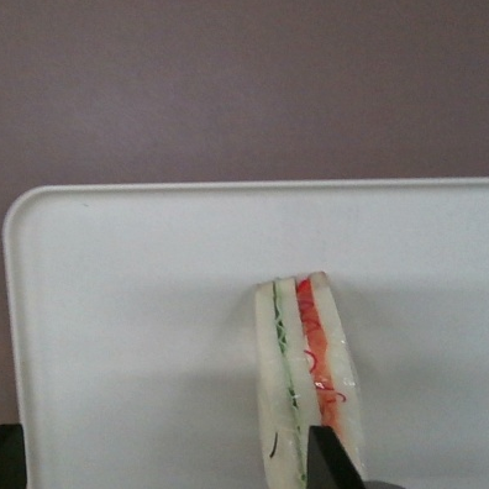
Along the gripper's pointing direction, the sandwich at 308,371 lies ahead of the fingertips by 8.0 cm.
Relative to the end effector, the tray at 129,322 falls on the left.
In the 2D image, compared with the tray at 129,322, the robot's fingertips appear lower.
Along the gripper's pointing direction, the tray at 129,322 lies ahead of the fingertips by 16.6 cm.
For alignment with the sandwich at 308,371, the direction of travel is right.
